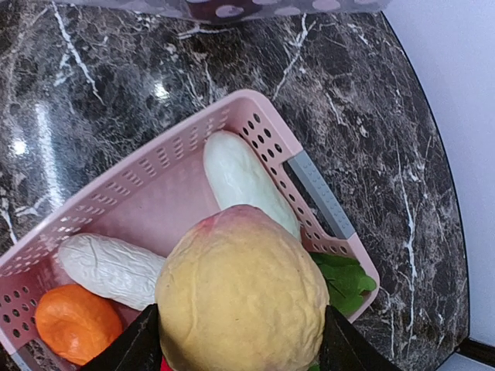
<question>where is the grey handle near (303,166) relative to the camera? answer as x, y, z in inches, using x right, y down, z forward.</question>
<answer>(1.9, -0.6, 7.7)</answer>
